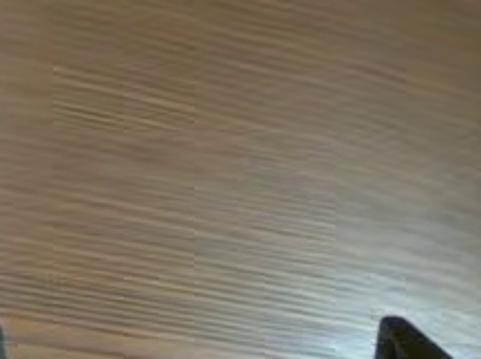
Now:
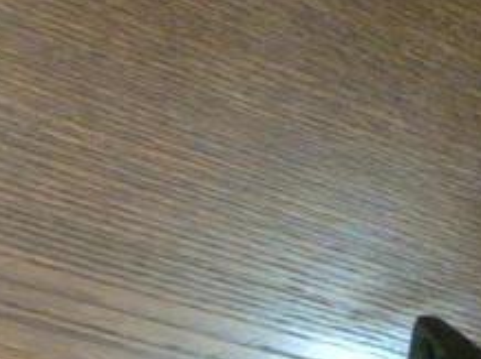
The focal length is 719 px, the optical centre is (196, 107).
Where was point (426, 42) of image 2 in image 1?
[177, 20]
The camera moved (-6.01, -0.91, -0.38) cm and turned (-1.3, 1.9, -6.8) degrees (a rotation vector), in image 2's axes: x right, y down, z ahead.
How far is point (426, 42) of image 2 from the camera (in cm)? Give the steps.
In image 1: (177, 20)
Lens distortion: small
Without the rotation = (177, 20) rotated by (1.3, -1.9, 6.8) degrees = (165, 0)
Parallax in x = 165 − 426 = -261 px
Pixels from centre = 165 − 196 = -31 px
Depth = (focal length × move right − pixels from centre × move ahead) ÷ parallax = (719 × (-6.01) − (-31) × (-0.38)) ÷ (-261) = (-4321.19 − 11.78) ÷ (-261) = -4332.97 ÷ (-261) = 16.6 cm
